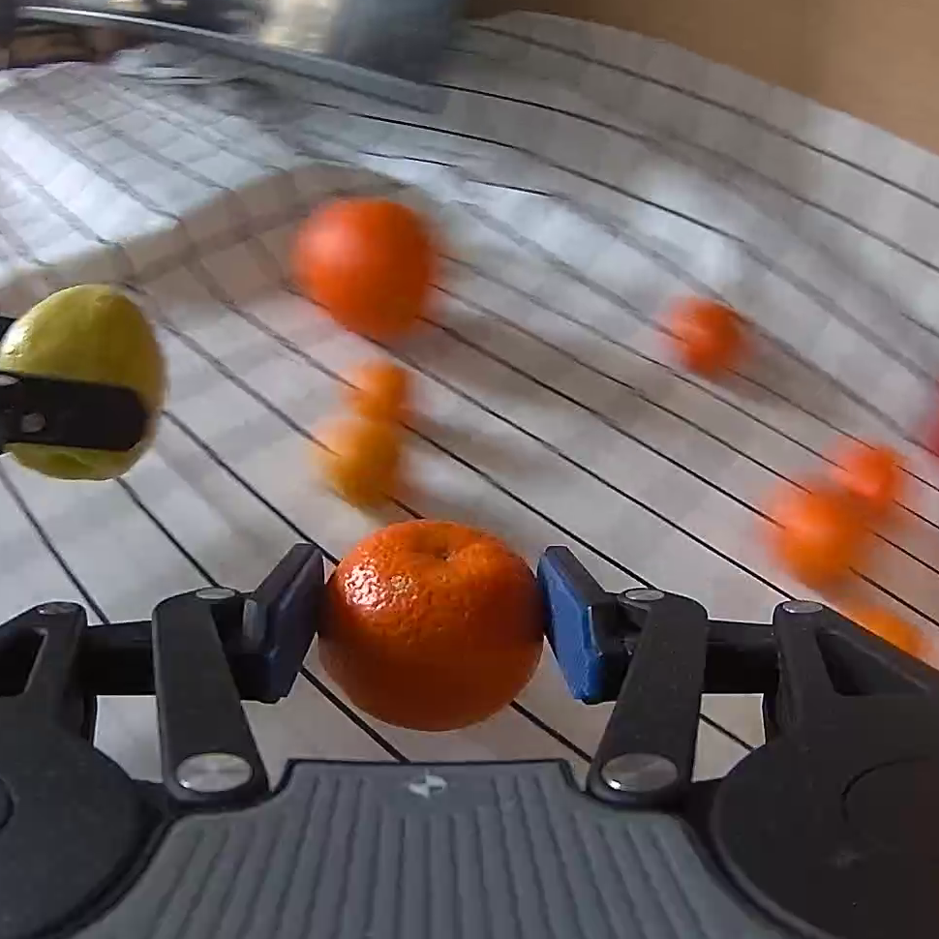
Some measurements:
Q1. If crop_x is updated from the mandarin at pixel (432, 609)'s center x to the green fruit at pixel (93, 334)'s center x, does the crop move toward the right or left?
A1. left

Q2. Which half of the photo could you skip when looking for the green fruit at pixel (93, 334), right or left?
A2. right

